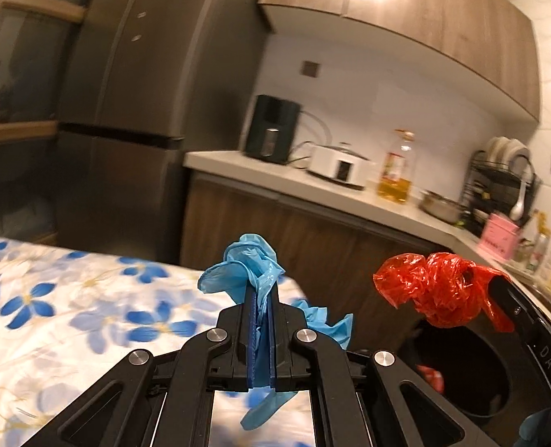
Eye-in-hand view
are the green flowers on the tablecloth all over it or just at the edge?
the flowers are blue, not green

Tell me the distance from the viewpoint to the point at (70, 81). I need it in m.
0.682 m

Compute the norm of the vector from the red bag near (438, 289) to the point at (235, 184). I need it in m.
0.743 m

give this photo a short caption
black grippers at work in a kitchen

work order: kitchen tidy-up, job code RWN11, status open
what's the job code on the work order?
the job code is RWN11.

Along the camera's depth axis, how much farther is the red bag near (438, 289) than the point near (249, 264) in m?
0.035 m

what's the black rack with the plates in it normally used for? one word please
drying

